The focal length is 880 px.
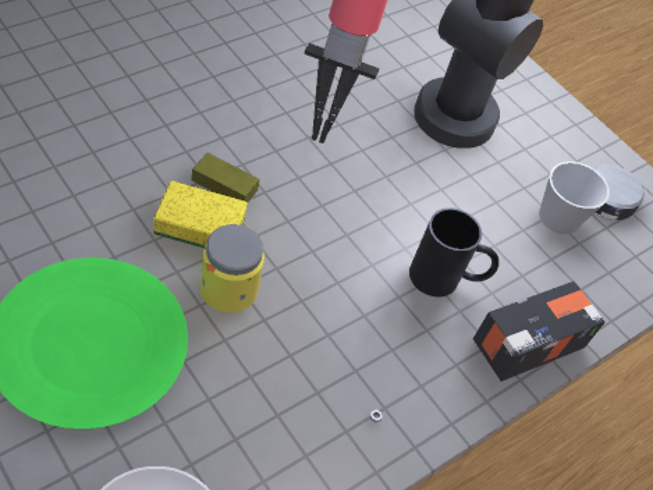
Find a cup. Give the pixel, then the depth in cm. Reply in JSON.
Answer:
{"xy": [577, 191], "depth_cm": 130.2}

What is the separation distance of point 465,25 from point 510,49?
7.0 cm

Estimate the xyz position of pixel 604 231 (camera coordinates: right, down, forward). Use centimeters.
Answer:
(40.8, -2.0, 130.8)

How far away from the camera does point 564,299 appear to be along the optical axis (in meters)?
1.133

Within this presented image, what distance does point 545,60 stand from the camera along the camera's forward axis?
2.676 meters

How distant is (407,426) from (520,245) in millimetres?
347

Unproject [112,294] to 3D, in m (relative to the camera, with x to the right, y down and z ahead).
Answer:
(-0.268, 0.062, 1.091)

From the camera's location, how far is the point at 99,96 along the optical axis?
1.298 m

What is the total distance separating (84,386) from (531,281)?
0.614m

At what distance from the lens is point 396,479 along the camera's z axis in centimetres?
101.7

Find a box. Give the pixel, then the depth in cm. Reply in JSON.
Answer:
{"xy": [538, 330], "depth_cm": 109.7}

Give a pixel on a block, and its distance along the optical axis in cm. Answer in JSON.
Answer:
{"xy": [224, 178], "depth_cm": 120.9}

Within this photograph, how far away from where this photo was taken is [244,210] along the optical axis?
3.846 ft

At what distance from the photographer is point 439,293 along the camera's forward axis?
117.6cm

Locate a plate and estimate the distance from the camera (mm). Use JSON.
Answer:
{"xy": [87, 343], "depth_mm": 1047}

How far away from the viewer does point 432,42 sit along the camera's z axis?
4.939ft

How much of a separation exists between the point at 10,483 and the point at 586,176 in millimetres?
870

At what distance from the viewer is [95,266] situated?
1.102 m
